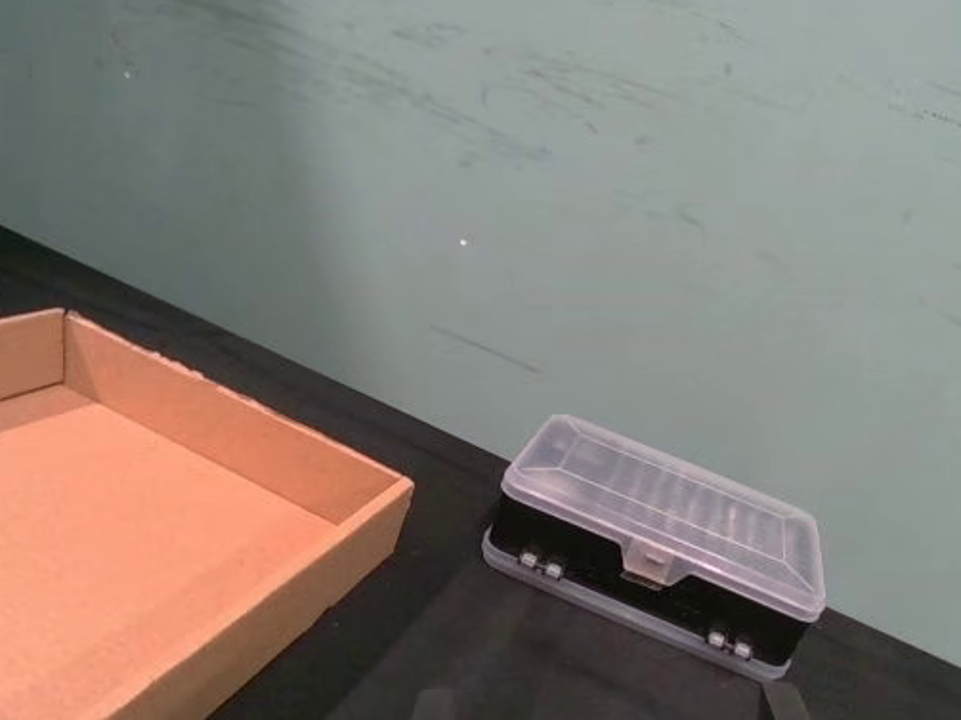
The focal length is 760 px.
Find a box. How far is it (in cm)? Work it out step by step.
Location: (690, 558)
Edges: (502, 480), (820, 611)
Apparent size = sqrt((820 - 502)**2 + (611 - 480)**2) = 344 px
Real size ~ 15.1 cm
Distance = focal length * real size / apparent size = 760 * 15.1 / 344 = 33.4 cm
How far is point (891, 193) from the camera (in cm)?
57.4
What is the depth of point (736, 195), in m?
0.611
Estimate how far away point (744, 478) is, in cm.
69.5
